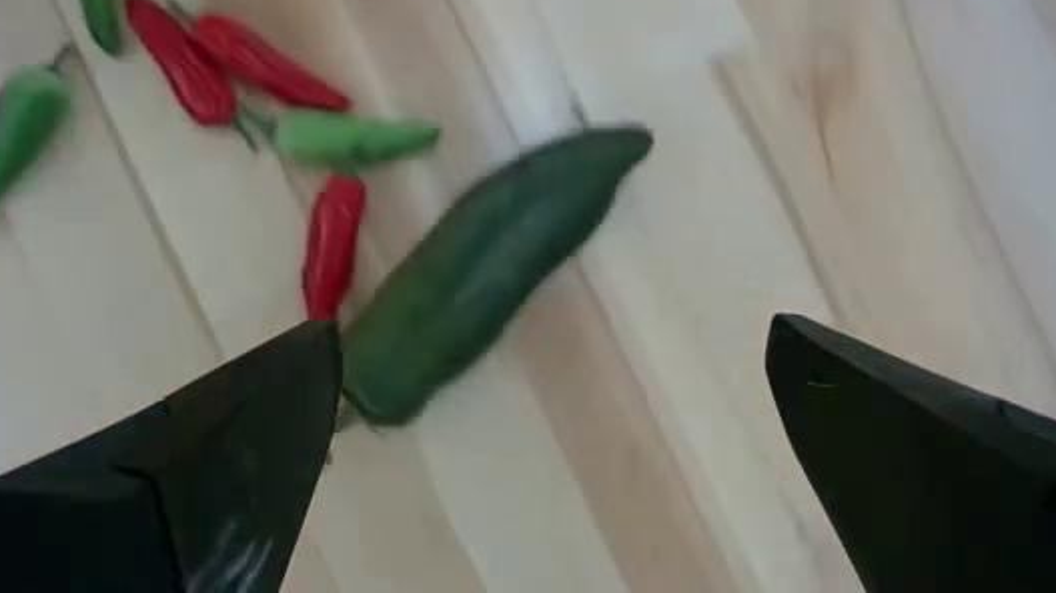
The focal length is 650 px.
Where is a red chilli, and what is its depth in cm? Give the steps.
Position in the image: (329, 243)
Endpoints: (307, 243), (356, 252)
Size in pixels = √((356 − 307)² + (252 − 243)²) = 50 px
Actual size ≈ 1.6 cm
Depth = focal length × actual size / size in pixels = 650 × 1.6 / 50 = 20.8 cm
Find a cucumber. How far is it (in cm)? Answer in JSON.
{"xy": [487, 269], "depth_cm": 20.0}
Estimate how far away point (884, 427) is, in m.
0.078
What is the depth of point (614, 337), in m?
0.231
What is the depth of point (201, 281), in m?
0.219
